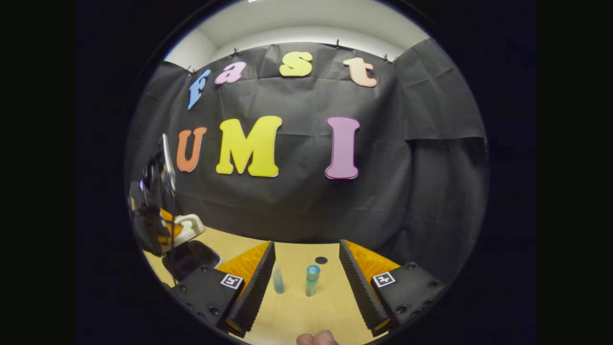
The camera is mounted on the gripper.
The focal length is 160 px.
Which lies at a shorter distance from the camera: the surface at [245, 90] or the smaller blue tube at pixel [278, 281]? Return JSON. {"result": "smaller blue tube at pixel [278, 281]"}
Which lies at a shorter distance from the camera: the surface at [356, 151] or the blue-green bottle at pixel [312, 280]? Return JSON. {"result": "blue-green bottle at pixel [312, 280]"}
So how far away from us is the surface at [257, 81] in this picture in millimetres? No need to be exact. Return JSON. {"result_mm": 727}
